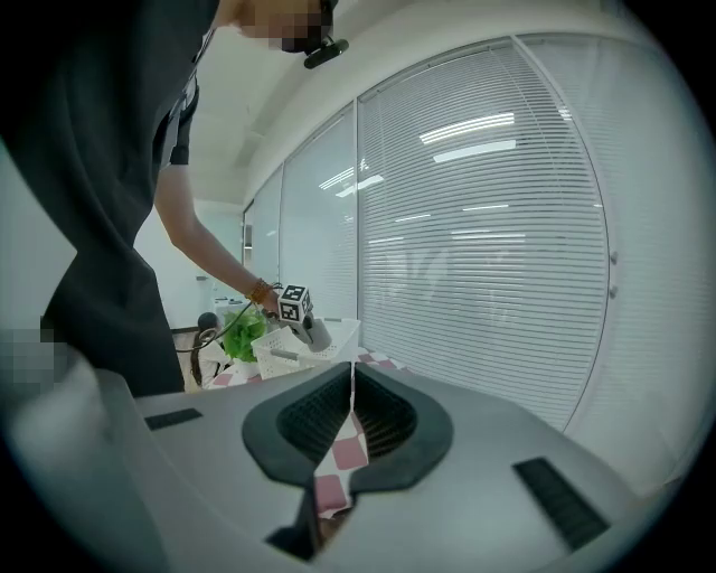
[request] i need the depth for point (366, 291)
[reply] approx. 92.0 cm
[request] Which of point (318, 208) and point (241, 274) is at the front, depth-wise?
[reply] point (241, 274)
[request] need distance point (474, 142) to point (238, 207)
[reply] approx. 403.0 cm
